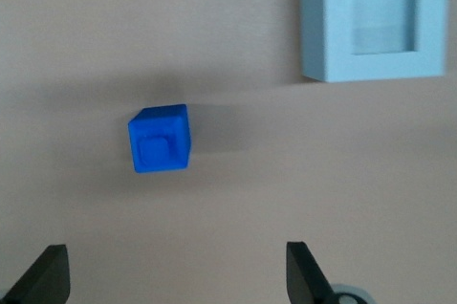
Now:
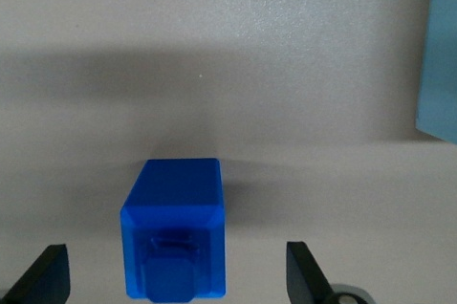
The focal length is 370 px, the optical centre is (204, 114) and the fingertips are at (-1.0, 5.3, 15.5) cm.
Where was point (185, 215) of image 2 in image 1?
[163, 123]
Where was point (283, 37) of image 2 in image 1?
[216, 28]
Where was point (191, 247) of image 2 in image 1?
[167, 138]
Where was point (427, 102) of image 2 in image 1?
[304, 57]
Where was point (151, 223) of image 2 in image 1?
[145, 130]
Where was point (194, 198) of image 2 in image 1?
[168, 116]
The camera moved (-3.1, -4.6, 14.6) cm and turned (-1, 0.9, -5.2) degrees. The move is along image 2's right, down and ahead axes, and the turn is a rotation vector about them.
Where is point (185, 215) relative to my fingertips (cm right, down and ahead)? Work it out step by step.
In image 1: (163, 123)
Lens distortion: small
Without the rotation = (163, 123) rotated by (1, -0.9, 5.2) degrees = (157, 113)
Disparity in y = 113 − 215 = -102 px
Pixels from centre = 113 − 114 = -1 px
Depth = (focal length × move down − pixels from centre × move ahead) / disparity = (370 × (-4.6) − (-1) × 14.6) / (-102) = (-1702 − (-14.6)) / (-102) = -1687.4 / (-102) = 16.5 cm
Right of the camera = (x − centre x) × depth / focal length = (185 − 204) × 16.5 / 370 = -0.8 cm
Down from the camera = (y − centre y) × depth / focal length = (215 − 114) × 16.5 / 370 = 4.5 cm
Offset = (right, down, depth) − fingertips = (-0.8, 4.5, 16.5) − (-1.0, 5.3, 15.5) = (0.2, -0.8, 1.0) cm
Would the fingertips close on that exact spot? maybe
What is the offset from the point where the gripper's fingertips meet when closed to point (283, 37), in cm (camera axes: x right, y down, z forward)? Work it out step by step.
In image 1: (216, 28)
Lens distortion: small
Without the rotation = (216, 28) rotated by (1, -0.9, 5.2) degrees = (218, 22)
Disparity in x = 218 − 283 = -65 px
Pixels from centre = 218 − 204 = 14 px
Depth = (focal length × move right − pixels from centre × move ahead) / disparity = (370 × (-3.1) − 14 × 14.6) / (-65) = (-1147 − 204.4) / (-65) = -1351.4 / (-65) = 20.8 cm
Right of the camera = (x − centre x) × depth / focal length = (283 − 204) × 20.8 / 370 = 4.4 cm
Down from the camera = (y − centre y) × depth / focal length = (37 − 114) × 20.8 / 370 = -4.3 cm
Offset = (right, down, depth) − fingertips = (4.4, -4.3, 20.8) − (-1.0, 5.3, 15.5) = (5.4, -9.6, 5.3) cm
Would the fingertips close on that exact spot? no
